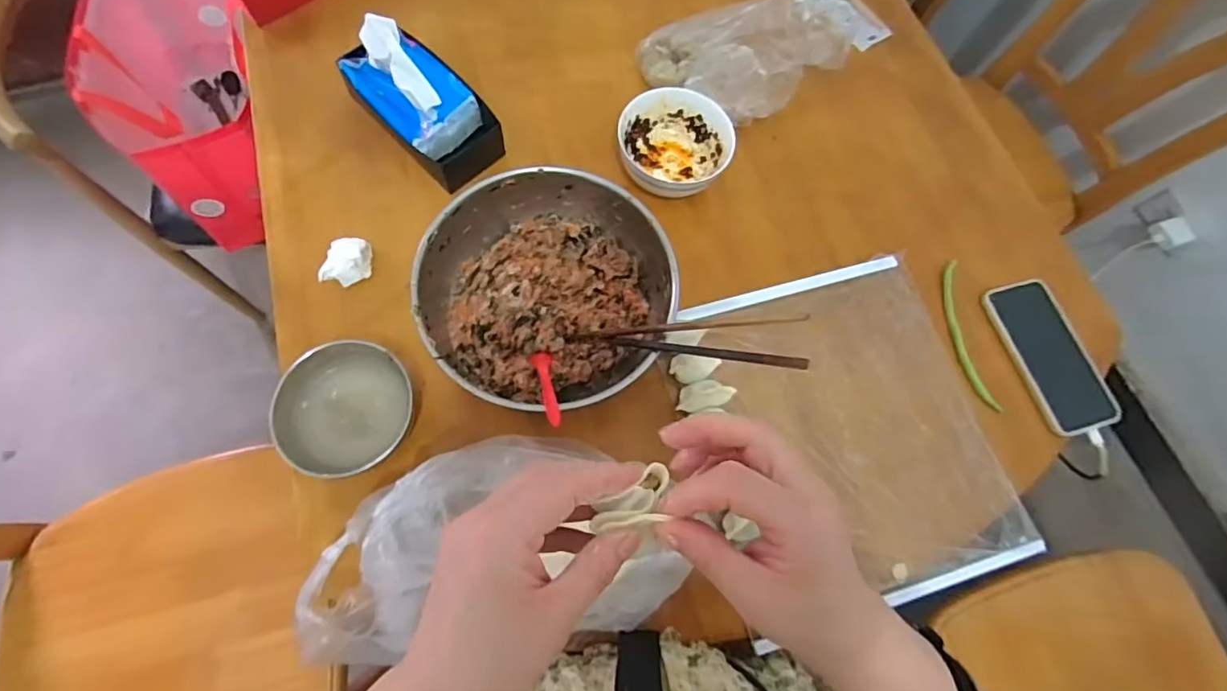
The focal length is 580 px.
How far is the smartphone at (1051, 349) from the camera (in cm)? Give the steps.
Edge pixels: (1010, 284), (1093, 431)
True span parallel to the image plane ≈ 18.0 cm
Span in pixels = √((1093 - 1010)² + (431 - 284)²) = 169 px
Distance from the camera = focal length × true span / span in pixels = 580 × 18.0 / 169 = 61.8 cm
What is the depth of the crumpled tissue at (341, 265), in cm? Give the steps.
Edge pixels: (317, 270), (372, 270)
True span parallel to the image plane ≈ 5.6 cm
Span in pixels = 372 - 317 = 55 px
Distance from the camera = focal length × true span / span in pixels = 580 × 5.6 / 55 = 59.1 cm
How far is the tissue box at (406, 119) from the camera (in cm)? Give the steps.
Edge pixels: (358, 44), (486, 169)
True span parallel to the image plane ≈ 19.4 cm
Span in pixels = √((486 - 358)² + (169 - 44)²) = 179 px
Distance from the camera = focal length × true span / span in pixels = 580 × 19.4 / 179 = 62.9 cm
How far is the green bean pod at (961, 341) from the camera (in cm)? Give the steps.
Edge pixels: (946, 262), (993, 410)
True span parallel to the image plane ≈ 16.6 cm
Span in pixels = √((993 - 946)² + (410 - 262)²) = 155 px
Distance from the camera = focal length × true span / span in pixels = 580 × 16.6 / 155 = 62.1 cm
